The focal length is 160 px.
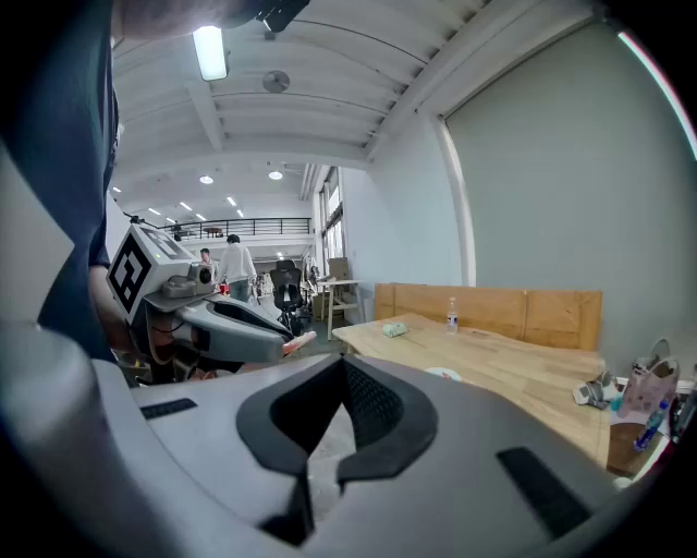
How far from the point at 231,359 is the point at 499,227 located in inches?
59.13

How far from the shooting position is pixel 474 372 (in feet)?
1.66

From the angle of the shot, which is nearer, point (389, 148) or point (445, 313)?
point (445, 313)

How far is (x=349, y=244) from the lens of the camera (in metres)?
3.26

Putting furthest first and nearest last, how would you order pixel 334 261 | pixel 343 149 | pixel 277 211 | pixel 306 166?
pixel 277 211
pixel 306 166
pixel 334 261
pixel 343 149

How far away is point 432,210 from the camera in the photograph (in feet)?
4.25

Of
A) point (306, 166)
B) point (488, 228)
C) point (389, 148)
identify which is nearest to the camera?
point (488, 228)

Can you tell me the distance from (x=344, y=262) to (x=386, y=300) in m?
1.52

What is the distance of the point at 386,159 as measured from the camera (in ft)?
6.01

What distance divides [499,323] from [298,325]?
6.728ft

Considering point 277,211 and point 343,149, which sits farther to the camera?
point 277,211

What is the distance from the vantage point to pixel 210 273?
6.15 inches

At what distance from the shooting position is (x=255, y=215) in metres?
5.95

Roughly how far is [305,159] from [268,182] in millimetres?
5386

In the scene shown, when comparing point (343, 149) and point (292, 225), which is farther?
point (292, 225)

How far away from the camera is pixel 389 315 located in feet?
6.14

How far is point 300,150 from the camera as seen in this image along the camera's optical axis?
183.4cm

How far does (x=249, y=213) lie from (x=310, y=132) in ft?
17.75

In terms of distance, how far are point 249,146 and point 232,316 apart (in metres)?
2.56

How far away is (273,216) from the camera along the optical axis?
622.5 centimetres

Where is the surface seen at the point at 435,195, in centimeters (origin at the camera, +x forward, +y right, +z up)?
(124.8, 74.3, 69.9)

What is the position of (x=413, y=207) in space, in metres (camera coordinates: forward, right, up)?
(1.521, 0.643, 0.690)

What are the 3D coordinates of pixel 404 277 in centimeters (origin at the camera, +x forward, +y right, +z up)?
(173.7, 60.3, -1.1)
